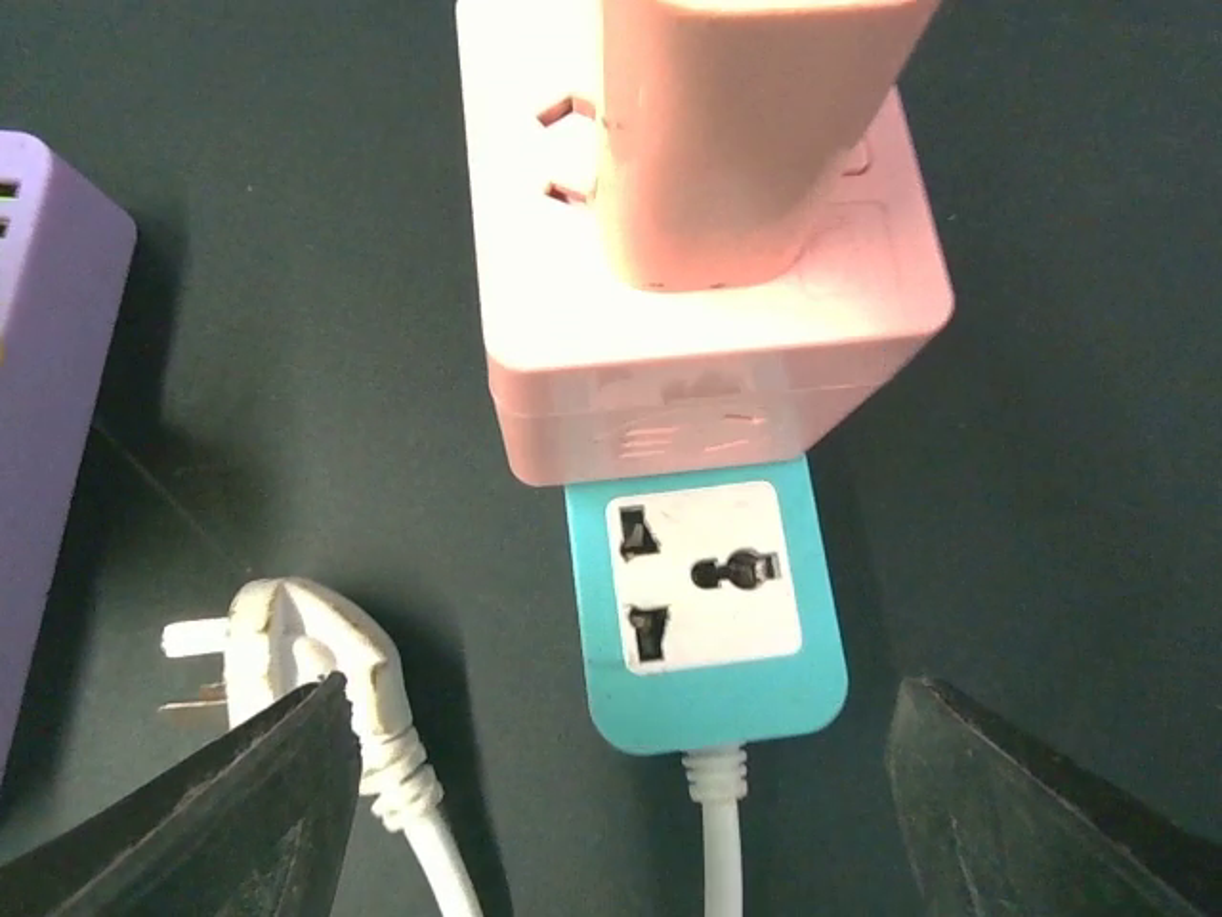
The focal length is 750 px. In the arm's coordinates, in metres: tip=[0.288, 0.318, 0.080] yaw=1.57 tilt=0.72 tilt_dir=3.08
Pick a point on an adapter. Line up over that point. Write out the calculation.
Adapter: at (707, 606)
Spot straight below the gripper: (612, 705)
Error right in the picture: about 0.018 m
Error up in the picture: about 0.017 m
Picture right, in the arm's axes = (cos(yaw), sin(yaw)) = (cos(1.57), sin(1.57)) = (0.001, 1.000)
Picture up, in the arm's axes = (-sin(yaw), cos(yaw)) = (-1.000, 0.001)
Move = error right * picture right + error up * picture up = 0.018 * (0.001, 1.000) + 0.017 * (-1.000, 0.001) = (-0.017, 0.018) m
Goal = tip + move = (0.288, 0.318) + (-0.017, 0.018) = (0.271, 0.336) m
Distance to move = sqrt((-0.017)^2 + 0.018^2) = 0.025 m
Lined up already (within 0.02 m)? 0.025 >= 0.02, so no
